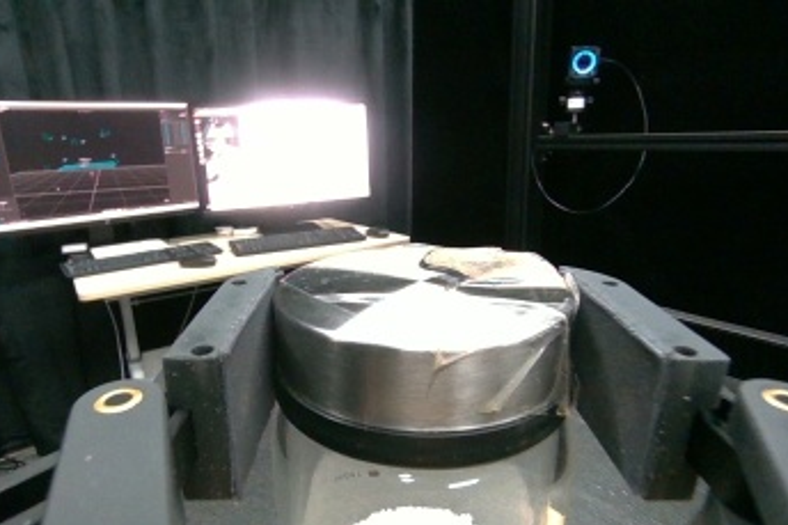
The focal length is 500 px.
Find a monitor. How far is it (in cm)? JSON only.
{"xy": [81, 163], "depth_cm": 149.2}
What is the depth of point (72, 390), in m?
1.758
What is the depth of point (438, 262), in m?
0.112
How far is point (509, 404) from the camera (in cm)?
7.9
